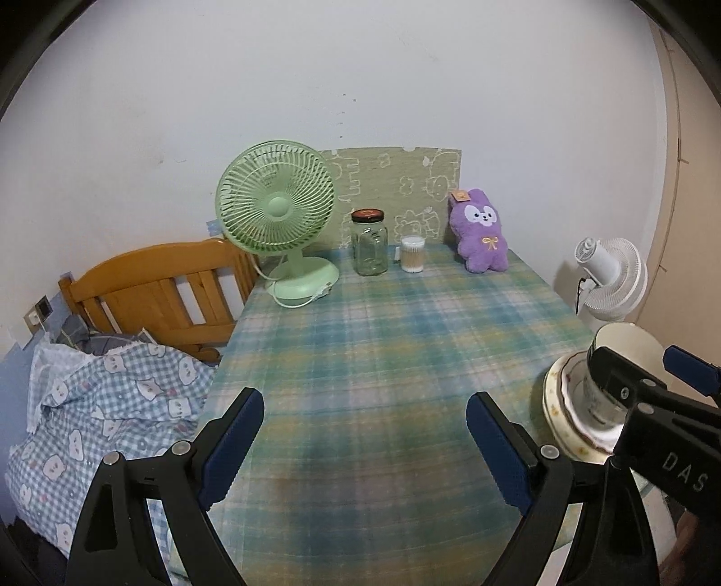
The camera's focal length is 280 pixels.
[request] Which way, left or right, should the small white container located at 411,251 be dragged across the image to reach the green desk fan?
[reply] left
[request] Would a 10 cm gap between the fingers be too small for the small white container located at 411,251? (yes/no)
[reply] no
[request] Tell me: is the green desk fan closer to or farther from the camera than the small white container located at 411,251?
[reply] closer
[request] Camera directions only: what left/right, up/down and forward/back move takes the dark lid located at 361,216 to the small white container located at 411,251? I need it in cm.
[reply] right: 11.1 cm, then down: 6.4 cm, then forward: 4.5 cm
